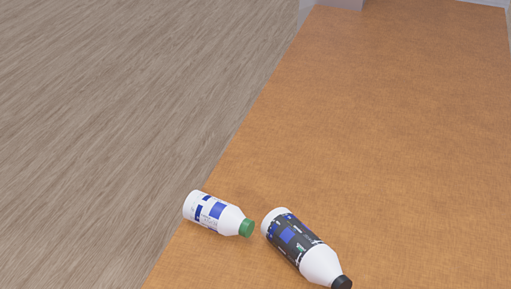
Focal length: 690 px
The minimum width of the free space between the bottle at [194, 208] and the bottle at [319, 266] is 0.5 inches.
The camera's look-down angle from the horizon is 31°.
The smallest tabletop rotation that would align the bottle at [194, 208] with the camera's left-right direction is 31°.
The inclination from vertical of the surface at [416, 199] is 90°.
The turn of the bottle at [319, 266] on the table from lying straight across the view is 56°.
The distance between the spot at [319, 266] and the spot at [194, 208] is 9.2 inches.
